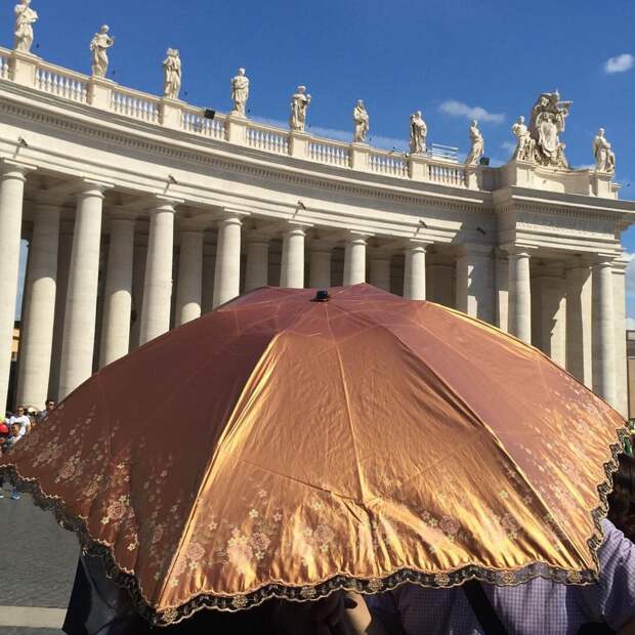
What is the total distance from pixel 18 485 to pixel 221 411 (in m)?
1.64

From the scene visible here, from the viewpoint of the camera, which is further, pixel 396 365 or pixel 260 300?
pixel 260 300

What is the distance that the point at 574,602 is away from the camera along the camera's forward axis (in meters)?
4.17

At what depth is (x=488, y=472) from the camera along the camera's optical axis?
3.59 metres

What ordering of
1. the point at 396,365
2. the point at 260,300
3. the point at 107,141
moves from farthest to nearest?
the point at 107,141 → the point at 260,300 → the point at 396,365

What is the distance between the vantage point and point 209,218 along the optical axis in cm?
3872

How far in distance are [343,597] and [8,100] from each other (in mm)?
31365

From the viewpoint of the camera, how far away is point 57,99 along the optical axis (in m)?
32.0

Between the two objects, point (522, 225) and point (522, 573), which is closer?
point (522, 573)

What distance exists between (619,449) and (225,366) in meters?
2.49

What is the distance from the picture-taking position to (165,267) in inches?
1385

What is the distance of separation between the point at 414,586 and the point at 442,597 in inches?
7.3

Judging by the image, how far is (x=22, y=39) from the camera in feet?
106

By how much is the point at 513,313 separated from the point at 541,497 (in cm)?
4059

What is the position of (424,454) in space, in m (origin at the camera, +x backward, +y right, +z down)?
(-3.63, 0.53, 0.68)

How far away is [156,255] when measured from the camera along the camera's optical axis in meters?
35.1

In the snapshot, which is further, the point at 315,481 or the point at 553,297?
the point at 553,297

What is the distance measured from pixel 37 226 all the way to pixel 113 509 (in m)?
34.7

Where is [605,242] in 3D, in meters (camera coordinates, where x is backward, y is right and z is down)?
(-46.59, 18.46, -4.82)

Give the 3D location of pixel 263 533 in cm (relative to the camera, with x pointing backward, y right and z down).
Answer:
(-335, -25, 99)

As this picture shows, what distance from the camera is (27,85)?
31203 millimetres

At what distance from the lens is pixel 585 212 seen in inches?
1811

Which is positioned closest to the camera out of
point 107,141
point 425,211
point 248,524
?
point 248,524
